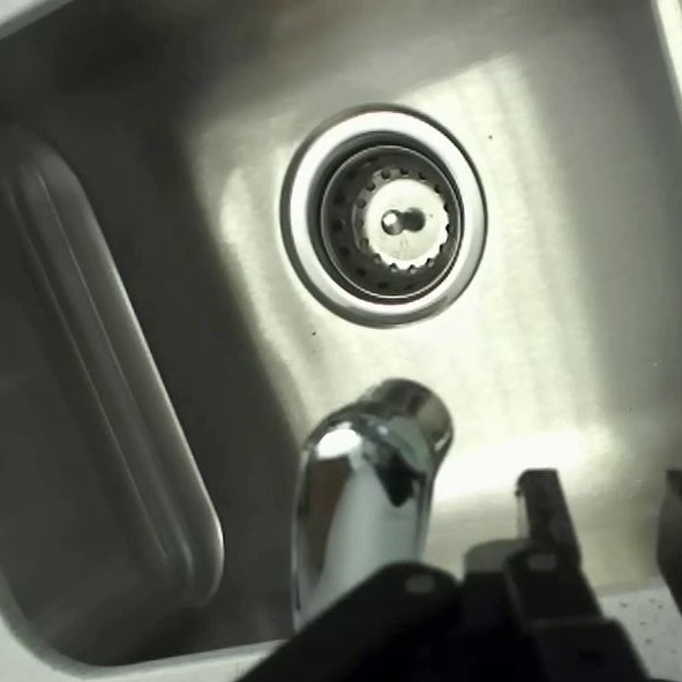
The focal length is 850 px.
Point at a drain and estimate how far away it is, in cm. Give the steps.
Location: (383, 197)
Endpoints: (372, 109), (395, 323)
Size in the image = √((395 − 372)² + (323 − 109)²) = 215 px
Actual size ≈ 11.5 cm
Distance from the camera = focal length × actual size ÷ size in the image = 850 × 11.5 ÷ 215 = 45.5 cm
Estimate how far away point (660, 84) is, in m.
0.389
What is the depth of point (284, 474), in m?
0.517
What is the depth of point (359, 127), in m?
0.454
